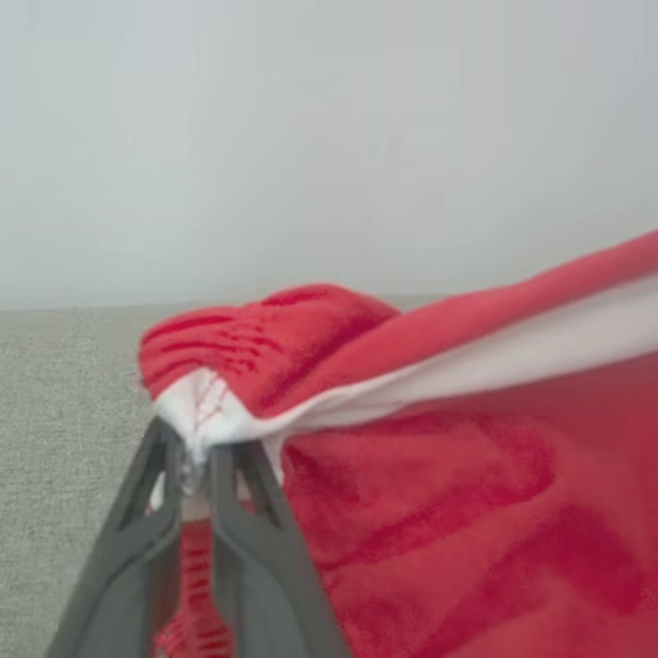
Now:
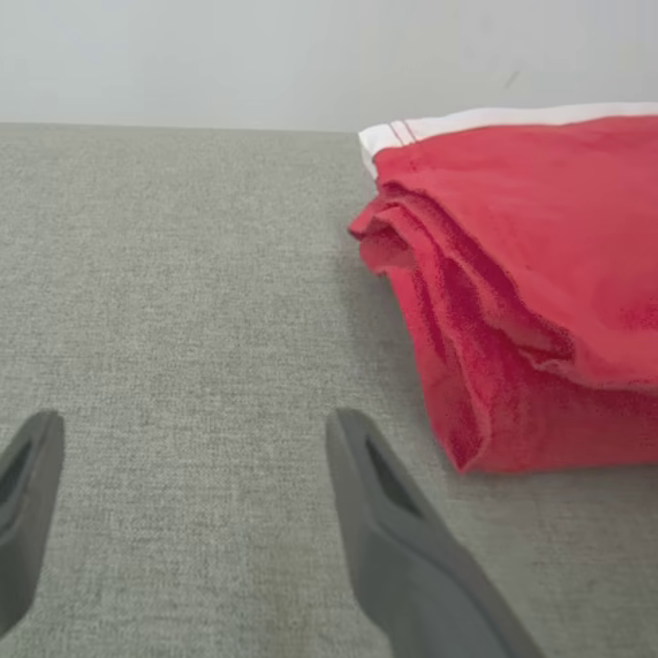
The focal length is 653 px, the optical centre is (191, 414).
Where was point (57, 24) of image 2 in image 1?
out of view
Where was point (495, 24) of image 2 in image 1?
[407, 154]
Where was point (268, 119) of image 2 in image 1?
[157, 265]
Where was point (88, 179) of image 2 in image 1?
out of view
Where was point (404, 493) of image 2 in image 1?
on the gripper
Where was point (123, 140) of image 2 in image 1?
out of view
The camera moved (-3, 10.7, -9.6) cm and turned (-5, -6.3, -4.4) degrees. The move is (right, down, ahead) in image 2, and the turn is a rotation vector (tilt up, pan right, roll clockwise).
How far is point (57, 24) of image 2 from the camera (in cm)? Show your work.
In image 1: out of view, so can't triangulate
Estimated depth: about 52.6 cm
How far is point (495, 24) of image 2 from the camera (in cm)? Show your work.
In image 1: (407, 154)
Lens distortion: too large to triangulate
Estimated depth: about 51.6 cm
